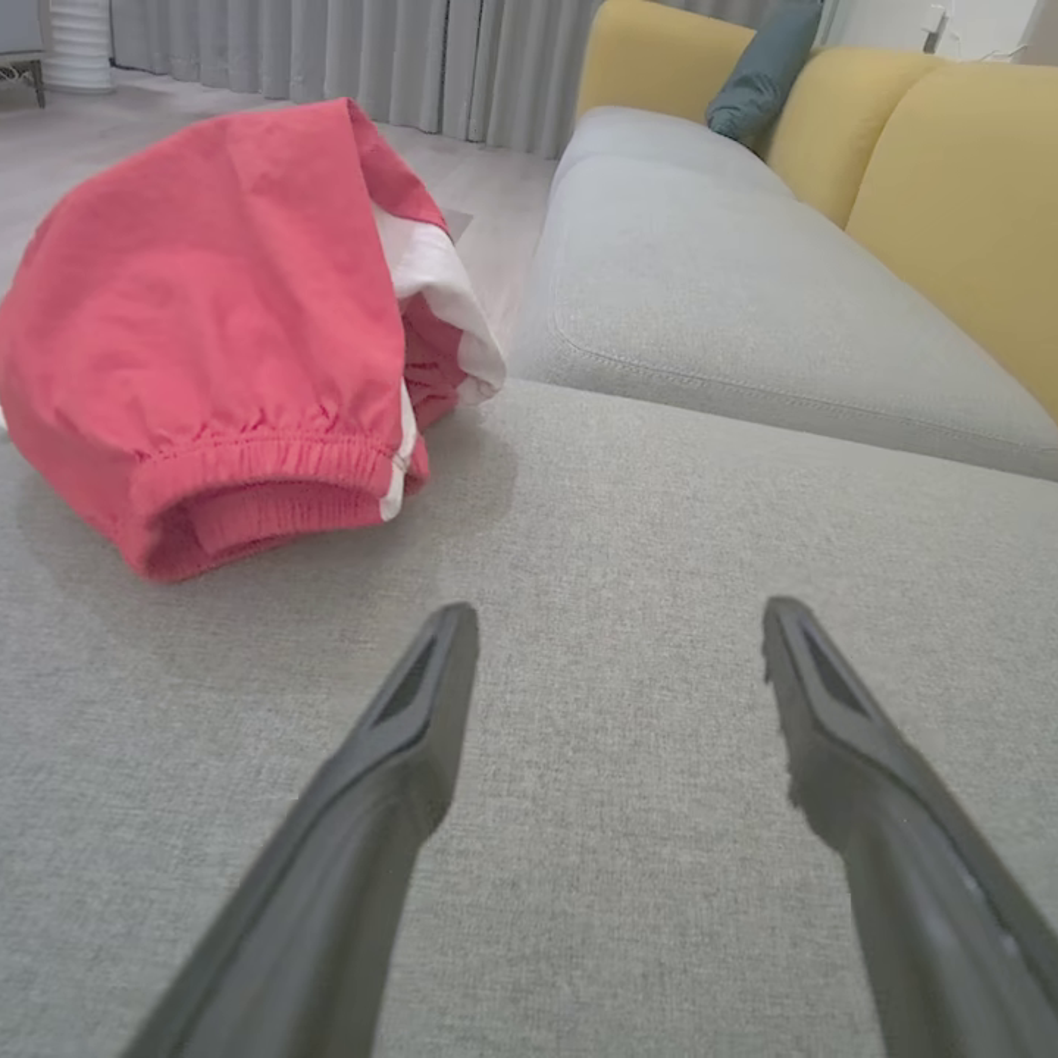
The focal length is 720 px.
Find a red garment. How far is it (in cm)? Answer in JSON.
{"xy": [246, 335], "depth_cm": 24.0}
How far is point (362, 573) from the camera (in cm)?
27.0
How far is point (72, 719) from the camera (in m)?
0.204
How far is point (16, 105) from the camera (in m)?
2.231
